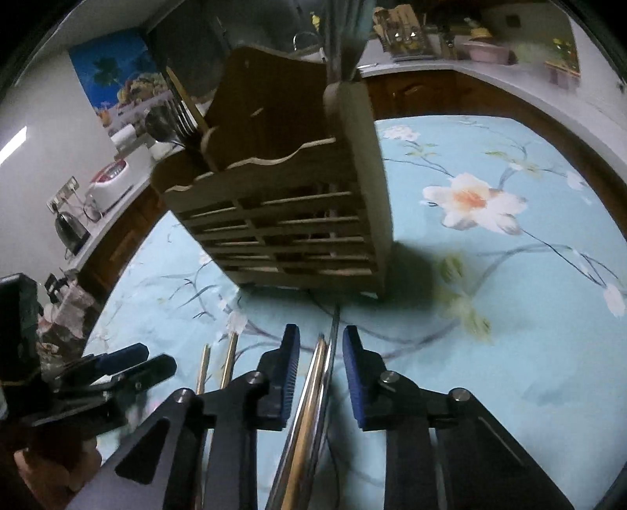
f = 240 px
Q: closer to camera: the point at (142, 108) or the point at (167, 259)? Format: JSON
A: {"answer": "point at (167, 259)"}
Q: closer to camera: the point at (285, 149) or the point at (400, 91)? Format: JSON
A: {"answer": "point at (285, 149)"}
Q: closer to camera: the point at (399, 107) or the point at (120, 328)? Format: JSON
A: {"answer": "point at (120, 328)"}
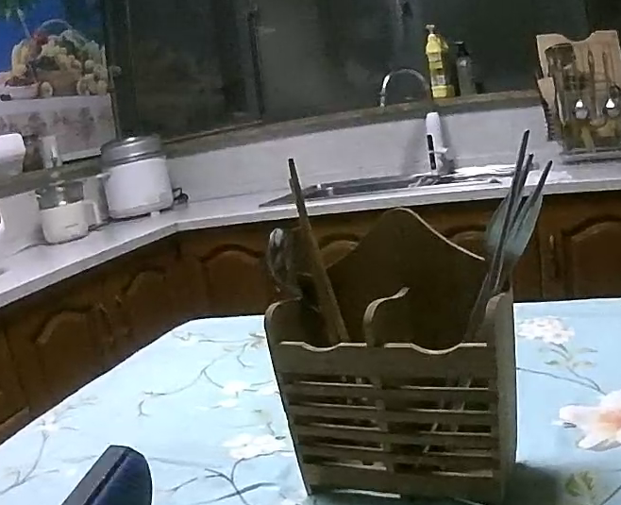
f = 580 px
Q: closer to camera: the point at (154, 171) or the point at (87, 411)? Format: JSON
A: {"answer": "point at (87, 411)"}
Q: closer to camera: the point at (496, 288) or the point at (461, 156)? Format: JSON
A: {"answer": "point at (496, 288)"}
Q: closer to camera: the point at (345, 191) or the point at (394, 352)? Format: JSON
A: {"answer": "point at (394, 352)"}
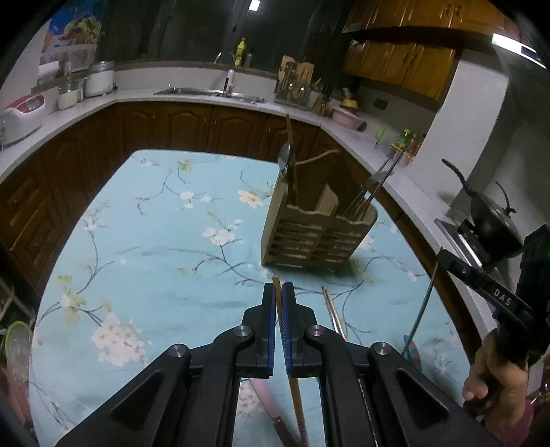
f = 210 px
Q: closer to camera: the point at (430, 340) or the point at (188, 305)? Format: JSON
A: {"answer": "point at (188, 305)"}
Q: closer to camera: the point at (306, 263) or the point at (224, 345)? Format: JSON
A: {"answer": "point at (224, 345)"}
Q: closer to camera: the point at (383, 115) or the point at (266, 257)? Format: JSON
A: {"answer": "point at (266, 257)"}
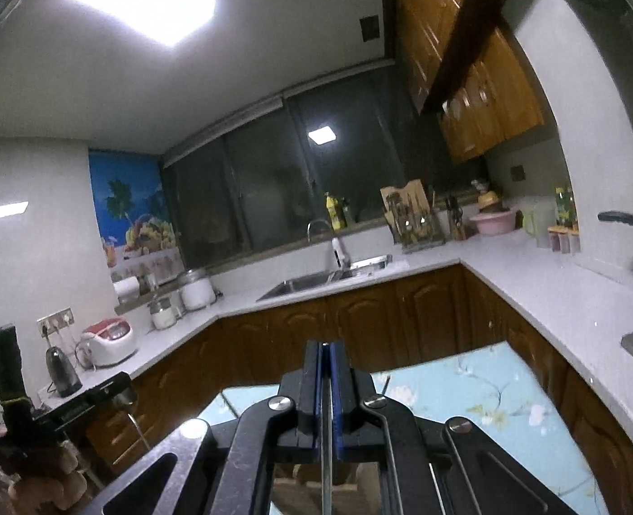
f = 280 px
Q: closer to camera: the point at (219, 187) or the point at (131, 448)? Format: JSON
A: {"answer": "point at (131, 448)"}
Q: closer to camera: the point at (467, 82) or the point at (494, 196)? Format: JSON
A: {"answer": "point at (467, 82)"}
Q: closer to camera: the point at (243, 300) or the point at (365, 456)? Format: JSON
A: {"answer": "point at (365, 456)"}
